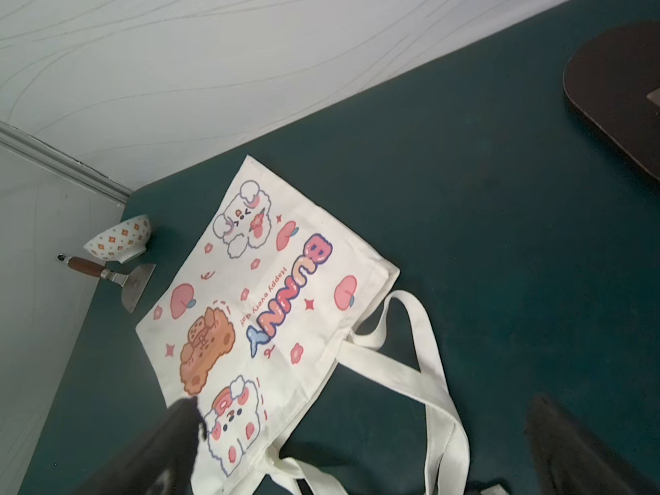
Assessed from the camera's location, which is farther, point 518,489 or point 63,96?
point 63,96

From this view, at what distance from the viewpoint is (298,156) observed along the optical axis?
1.915ft

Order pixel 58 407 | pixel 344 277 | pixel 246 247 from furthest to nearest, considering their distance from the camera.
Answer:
pixel 58 407, pixel 246 247, pixel 344 277

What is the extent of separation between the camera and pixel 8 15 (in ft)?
1.748

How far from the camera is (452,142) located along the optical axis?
43.0 centimetres

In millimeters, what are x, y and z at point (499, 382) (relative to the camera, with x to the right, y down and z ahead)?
(154, 113, 303)

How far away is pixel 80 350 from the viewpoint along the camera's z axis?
0.700m

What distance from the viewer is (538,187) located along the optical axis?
1.146 ft

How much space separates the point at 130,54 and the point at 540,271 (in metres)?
0.680

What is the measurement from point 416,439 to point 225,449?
0.238m

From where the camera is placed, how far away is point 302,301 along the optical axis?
1.481 ft

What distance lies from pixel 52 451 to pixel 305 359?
51.6 cm

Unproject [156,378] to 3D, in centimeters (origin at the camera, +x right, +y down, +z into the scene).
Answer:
(-26.5, 18.6, 54.8)

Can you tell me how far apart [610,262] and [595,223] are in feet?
0.125

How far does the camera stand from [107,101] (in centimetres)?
66.7

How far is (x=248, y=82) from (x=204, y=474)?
558 millimetres

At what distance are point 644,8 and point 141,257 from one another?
882 mm

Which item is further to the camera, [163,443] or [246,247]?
[246,247]

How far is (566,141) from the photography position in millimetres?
352

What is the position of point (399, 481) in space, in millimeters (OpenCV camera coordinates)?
(64, 199, 316)

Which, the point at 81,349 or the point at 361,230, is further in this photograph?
the point at 81,349

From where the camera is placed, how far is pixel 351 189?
0.490 metres

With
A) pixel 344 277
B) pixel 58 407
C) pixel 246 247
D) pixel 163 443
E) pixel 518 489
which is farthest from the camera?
pixel 58 407
